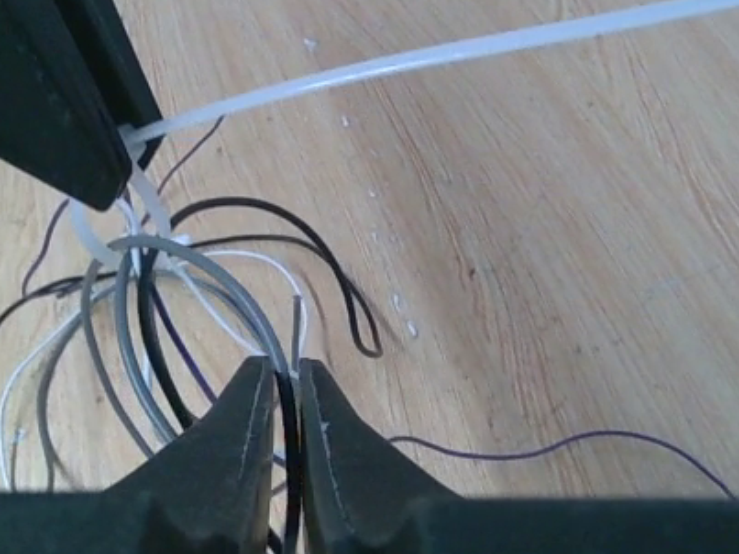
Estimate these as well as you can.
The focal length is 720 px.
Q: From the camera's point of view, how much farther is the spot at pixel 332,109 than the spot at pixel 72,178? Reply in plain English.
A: Behind the spot at pixel 72,178, at a greater camera distance, sits the spot at pixel 332,109, by 10.5 in.
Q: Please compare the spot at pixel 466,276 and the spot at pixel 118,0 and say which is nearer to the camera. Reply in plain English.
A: For the spot at pixel 466,276 versus the spot at pixel 118,0, closer to the camera is the spot at pixel 466,276.
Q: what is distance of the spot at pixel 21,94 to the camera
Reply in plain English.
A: The spot at pixel 21,94 lies at roughly 4.9 in from the camera.
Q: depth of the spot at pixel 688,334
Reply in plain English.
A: The distance from the camera to the spot at pixel 688,334 is 12.9 in.
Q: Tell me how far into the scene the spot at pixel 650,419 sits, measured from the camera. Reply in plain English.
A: Judging by eye, the spot at pixel 650,419 is 12.1 in from the camera.
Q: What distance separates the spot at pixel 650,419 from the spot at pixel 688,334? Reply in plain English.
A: As the crow flies, the spot at pixel 650,419 to the spot at pixel 688,334 is 1.8 in.
